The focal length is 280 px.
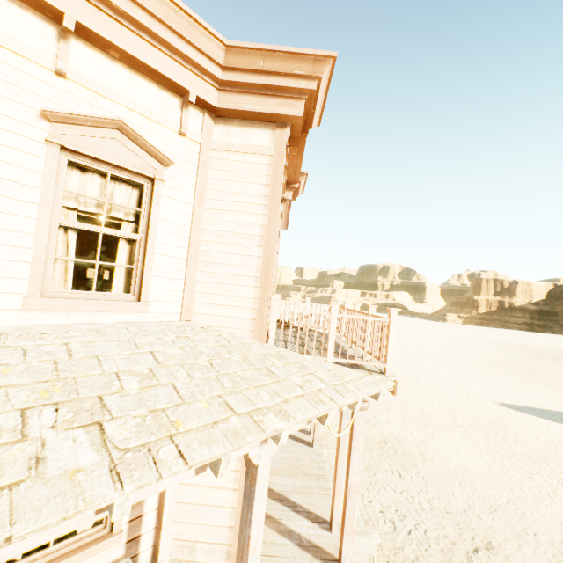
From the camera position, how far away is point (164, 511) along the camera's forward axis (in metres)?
3.98

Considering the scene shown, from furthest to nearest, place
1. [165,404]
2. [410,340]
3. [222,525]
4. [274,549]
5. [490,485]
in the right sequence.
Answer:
[410,340]
[490,485]
[274,549]
[222,525]
[165,404]

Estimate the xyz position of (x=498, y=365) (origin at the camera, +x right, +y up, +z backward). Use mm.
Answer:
(19318, -7484, -25078)

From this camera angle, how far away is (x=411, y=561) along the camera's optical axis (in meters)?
5.04

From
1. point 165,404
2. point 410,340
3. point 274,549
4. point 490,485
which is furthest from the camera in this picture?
point 410,340

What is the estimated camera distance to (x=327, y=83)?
438cm

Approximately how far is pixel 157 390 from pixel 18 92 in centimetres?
330

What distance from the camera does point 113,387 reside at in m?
2.42

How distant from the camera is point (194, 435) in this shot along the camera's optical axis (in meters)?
2.16

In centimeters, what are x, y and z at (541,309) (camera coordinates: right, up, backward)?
(7059, -752, -7644)

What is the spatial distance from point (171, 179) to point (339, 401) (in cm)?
369

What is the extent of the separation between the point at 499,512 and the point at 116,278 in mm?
9444

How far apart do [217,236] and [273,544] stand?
509 cm

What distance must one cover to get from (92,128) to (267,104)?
2.37m

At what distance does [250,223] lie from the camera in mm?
4375

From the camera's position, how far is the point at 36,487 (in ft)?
4.95

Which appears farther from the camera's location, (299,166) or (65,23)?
(299,166)

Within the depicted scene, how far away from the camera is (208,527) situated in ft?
13.8

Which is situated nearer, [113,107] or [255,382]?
[255,382]

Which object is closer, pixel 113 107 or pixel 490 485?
pixel 113 107

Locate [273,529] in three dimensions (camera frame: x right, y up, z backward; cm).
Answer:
(-15, -433, -492)

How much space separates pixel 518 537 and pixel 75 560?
26.4ft

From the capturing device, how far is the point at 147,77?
12.2ft
